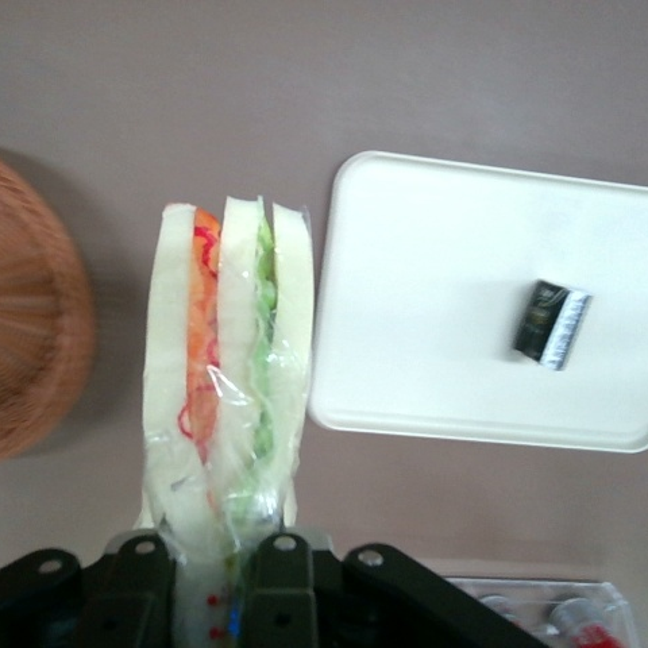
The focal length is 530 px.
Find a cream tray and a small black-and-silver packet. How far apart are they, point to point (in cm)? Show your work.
Cream tray: pixel (493, 316), depth ~ 51.0 cm
Small black-and-silver packet: pixel (552, 326), depth ~ 46.2 cm
Gap across the image ~ 3.6 cm
Depth gap = 51.0 - 46.2 = 4.8 cm
Straight-line distance = sqrt(gap across the image**2 + depth gap**2) = sqrt(3.6**2 + 4.8**2) = 6.0 cm
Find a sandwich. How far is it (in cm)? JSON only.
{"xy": [223, 385], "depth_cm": 12.0}
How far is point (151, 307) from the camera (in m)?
0.13
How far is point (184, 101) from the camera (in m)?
0.45
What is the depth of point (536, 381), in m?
0.53
